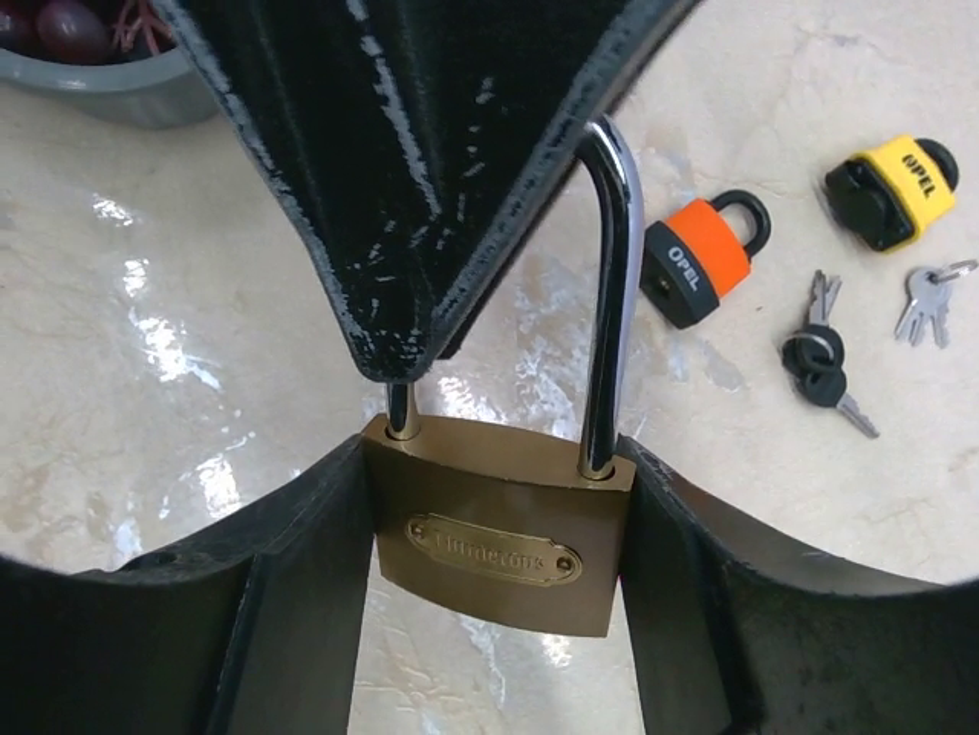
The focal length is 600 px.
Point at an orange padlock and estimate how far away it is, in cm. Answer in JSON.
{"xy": [695, 259], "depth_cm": 25.4}
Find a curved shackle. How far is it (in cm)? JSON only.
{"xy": [603, 152], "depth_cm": 8.8}
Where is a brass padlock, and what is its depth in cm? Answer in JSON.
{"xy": [500, 519], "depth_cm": 12.1}
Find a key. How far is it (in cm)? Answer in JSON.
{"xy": [823, 389], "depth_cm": 27.8}
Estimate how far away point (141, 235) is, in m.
0.236
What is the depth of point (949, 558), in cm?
29.5
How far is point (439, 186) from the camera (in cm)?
8.0
